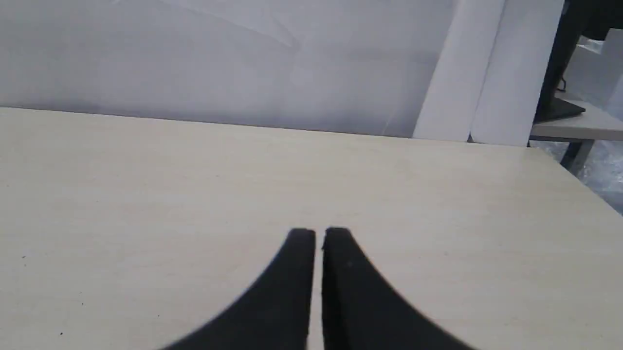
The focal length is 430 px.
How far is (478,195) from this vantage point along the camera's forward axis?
2.001ft

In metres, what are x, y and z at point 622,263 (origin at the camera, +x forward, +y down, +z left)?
(0.505, 0.115, -0.360)

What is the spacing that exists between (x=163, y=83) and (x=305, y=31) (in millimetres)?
240

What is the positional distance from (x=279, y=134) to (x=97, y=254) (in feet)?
1.191

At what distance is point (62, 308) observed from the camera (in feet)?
1.112

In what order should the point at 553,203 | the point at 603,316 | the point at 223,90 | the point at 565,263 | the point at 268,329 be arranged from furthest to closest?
the point at 223,90
the point at 553,203
the point at 565,263
the point at 603,316
the point at 268,329

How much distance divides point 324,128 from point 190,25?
0.276m

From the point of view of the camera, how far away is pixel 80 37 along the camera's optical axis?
25.18 inches

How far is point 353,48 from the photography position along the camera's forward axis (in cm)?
71.2

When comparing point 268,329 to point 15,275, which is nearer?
point 268,329

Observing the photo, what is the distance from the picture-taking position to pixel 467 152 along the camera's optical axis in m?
0.746

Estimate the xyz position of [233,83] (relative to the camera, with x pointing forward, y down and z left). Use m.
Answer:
(0.710, -0.132, 0.128)

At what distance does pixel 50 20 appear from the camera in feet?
2.042

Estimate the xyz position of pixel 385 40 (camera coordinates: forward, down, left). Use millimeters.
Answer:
(712, -203, -121)

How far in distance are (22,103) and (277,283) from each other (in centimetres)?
74.3

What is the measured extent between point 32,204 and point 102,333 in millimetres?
200

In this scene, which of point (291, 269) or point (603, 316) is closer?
point (291, 269)

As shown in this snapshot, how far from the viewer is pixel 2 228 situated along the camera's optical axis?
16.18 inches

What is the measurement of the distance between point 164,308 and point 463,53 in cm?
61.1

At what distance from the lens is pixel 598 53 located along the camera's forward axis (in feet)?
6.566

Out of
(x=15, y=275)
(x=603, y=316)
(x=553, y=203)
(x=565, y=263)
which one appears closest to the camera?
(x=15, y=275)

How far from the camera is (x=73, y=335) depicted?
31.9 cm

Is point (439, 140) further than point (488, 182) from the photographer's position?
Yes
